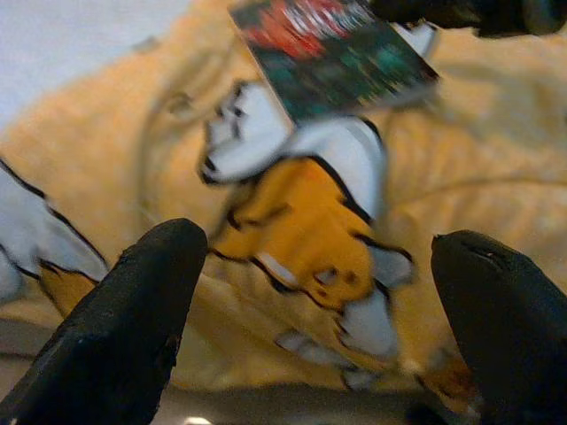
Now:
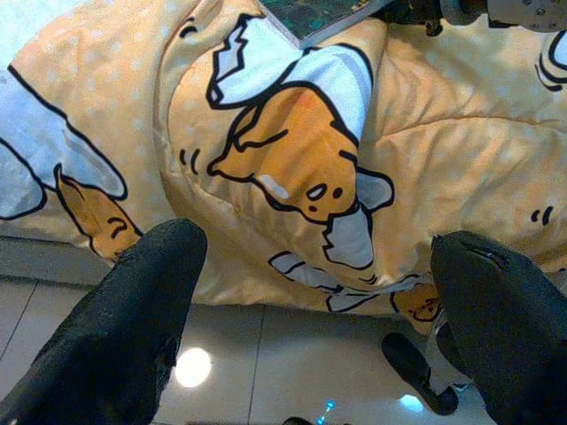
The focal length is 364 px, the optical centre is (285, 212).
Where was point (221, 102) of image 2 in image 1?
[215, 177]
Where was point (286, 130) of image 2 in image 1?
[289, 207]
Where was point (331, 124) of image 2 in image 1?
[340, 200]
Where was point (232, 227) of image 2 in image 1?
[231, 306]
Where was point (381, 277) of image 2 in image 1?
[404, 361]
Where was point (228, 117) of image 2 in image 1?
[223, 193]
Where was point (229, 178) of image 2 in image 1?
[225, 257]
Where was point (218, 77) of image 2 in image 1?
[211, 150]
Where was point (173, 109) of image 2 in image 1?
[162, 186]
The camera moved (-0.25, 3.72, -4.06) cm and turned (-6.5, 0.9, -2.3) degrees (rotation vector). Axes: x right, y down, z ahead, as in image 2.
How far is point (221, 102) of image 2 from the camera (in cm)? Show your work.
Same point in image 1: (215, 177)
Lens distortion: small
Corrected for the turn = (215, 177) rotated by (6.5, -0.9, 2.3) degrees = (210, 132)
Shift in y = 132 - 102 = 30 px
Pixels from centre = 132 - 212 = -80 px
Depth = (focal length * move down - pixels from centre * move ahead) / shift = (364 * 3.72 - (-80) * (-4.06)) / 30 = (1354.08 - 324.8) / 30 = 1029.28 / 30 = 34.3 cm
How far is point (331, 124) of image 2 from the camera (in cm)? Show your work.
Same point in image 1: (340, 200)
Lens distortion: small
Corrected for the turn = (340, 200) rotated by (6.5, -0.9, 2.3) degrees = (336, 161)
Shift in y = 161 - 124 = 37 px
Pixels from centre = 161 - 212 = -51 px
Depth = (focal length * move down - pixels from centre * move ahead) / shift = (364 * 3.72 - (-51) * (-4.06)) / 37 = (1354.08 - 207.06) / 37 = 1147.02 / 37 = 31.0 cm
